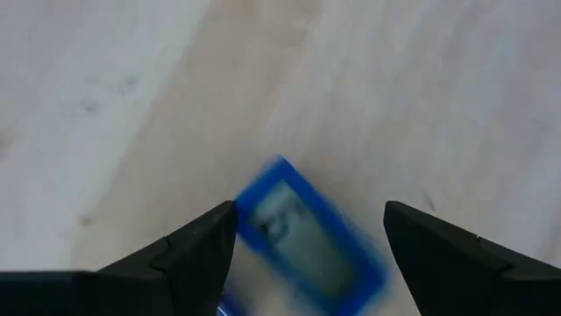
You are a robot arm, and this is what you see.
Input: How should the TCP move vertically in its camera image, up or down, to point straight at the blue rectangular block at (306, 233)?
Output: Down.
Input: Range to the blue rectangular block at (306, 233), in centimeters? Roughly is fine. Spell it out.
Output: Twelve centimetres.
